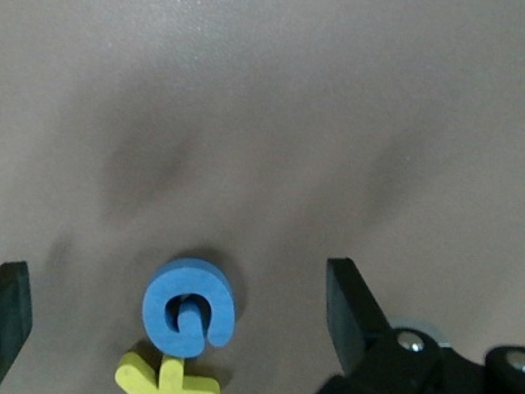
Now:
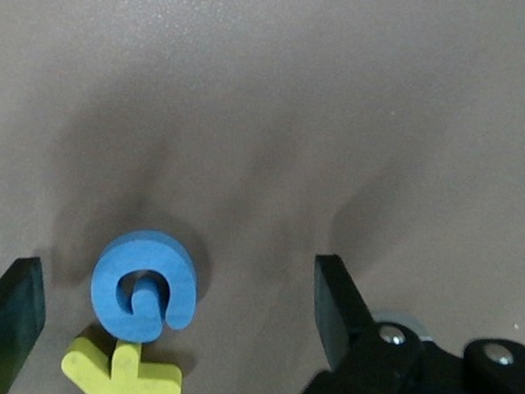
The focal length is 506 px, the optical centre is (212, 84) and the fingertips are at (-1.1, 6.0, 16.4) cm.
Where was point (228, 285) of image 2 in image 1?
[262, 306]
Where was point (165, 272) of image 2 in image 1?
[208, 296]
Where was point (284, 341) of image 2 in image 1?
[311, 357]
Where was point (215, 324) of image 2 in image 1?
[250, 342]
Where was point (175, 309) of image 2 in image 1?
[216, 328]
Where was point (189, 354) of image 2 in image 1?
[227, 369]
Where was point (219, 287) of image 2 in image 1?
[254, 308]
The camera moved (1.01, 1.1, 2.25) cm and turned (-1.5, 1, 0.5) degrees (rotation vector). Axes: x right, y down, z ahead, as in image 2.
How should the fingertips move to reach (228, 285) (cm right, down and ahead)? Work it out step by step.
Same point in image 1: (262, 306)
Lens distortion: small
With the camera's turn undone = (262, 306) rotated by (1.5, -1, -0.5) degrees = (254, 290)
Disparity in x = 254 - 228 = 26 px
Pixels from centre = 254 - 212 = 42 px
Depth = (focal length · move right - pixels from centre · move ahead) / disparity = (506 · 1.01 - 42 · 2.25) / 26 = (511.06 - 94.5) / 26 = 416.56 / 26 = 16.0 cm
Right of the camera = (x - centre x) · depth / focal length = (228 - 212) · 16.0 / 506 = 0.5 cm
Down from the camera = (y - centre y) · depth / focal length = (285 - 84) · 16.0 / 506 = 6.4 cm
Offset = (right, down, depth) - fingertips = (0.5, 6.4, 16.0) - (-1.1, 6.0, 16.4) = (1.6, 0.4, -0.4) cm
If I closed now, would that point be between the fingertips? yes
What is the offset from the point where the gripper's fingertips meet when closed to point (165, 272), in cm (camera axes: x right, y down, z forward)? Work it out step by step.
Same point in image 1: (208, 296)
Lens distortion: small
With the camera's turn undone = (208, 296) rotated by (1.5, -1, -0.5) degrees = (201, 281)
Disparity in x = 201 - 165 = 36 px
Pixels from centre = 201 - 212 = -11 px
Depth = (focal length · move right - pixels from centre · move ahead) / disparity = (506 · 1.01 - (-11) · 2.25) / 36 = (511.06 - (-24.75)) / 36 = 535.81 / 36 = 14.9 cm
Right of the camera = (x - centre x) · depth / focal length = (165 - 212) · 14.9 / 506 = -1.4 cm
Down from the camera = (y - centre y) · depth / focal length = (272 - 84) · 14.9 / 506 = 5.5 cm
Offset = (right, down, depth) - fingertips = (-1.4, 5.5, 14.9) - (-1.1, 6.0, 16.4) = (-0.3, -0.5, -1.5) cm
If I closed now, would that point be between the fingertips? yes
